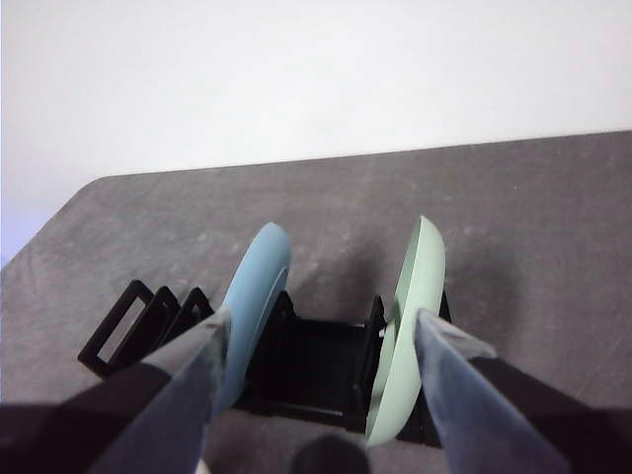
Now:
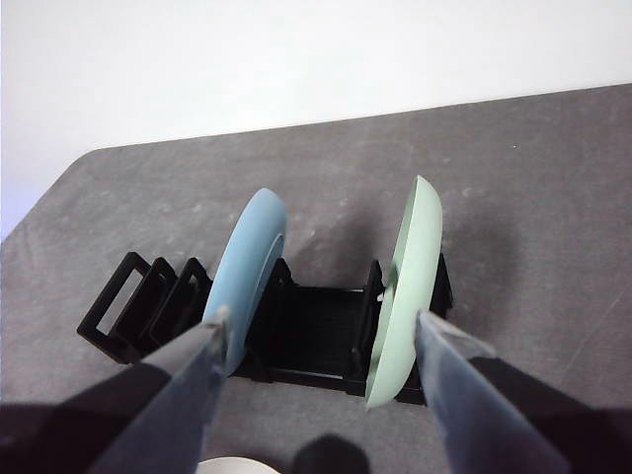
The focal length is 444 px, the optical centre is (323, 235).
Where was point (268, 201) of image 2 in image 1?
[275, 234]
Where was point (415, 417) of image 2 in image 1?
[415, 456]
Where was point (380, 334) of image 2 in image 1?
[382, 369]
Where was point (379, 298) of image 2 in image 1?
[381, 334]
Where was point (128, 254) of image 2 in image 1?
[133, 282]
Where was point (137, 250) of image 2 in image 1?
[141, 278]
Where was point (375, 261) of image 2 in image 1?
[377, 296]
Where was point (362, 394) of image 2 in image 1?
[363, 432]
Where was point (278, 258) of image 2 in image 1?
[282, 290]
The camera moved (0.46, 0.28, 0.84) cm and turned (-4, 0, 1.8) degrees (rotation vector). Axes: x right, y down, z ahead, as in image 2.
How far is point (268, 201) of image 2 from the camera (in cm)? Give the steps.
Match in image 1: (275, 234)
Lens distortion: small
Without the rotation = (275, 234) rotated by (4, 0, -1.8) degrees = (274, 204)
Disparity in x = 274 - 268 = 6 px, too small to triangulate
Estimated depth ≈ 40.4 cm
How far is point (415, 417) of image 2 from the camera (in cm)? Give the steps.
Match in image 1: (415, 456)
Lens distortion: small
Without the rotation = (415, 456) rotated by (4, 0, -1.8) degrees = (418, 416)
Disparity in x = 418 - 415 = 3 px, too small to triangulate
Estimated depth ≈ 40.5 cm
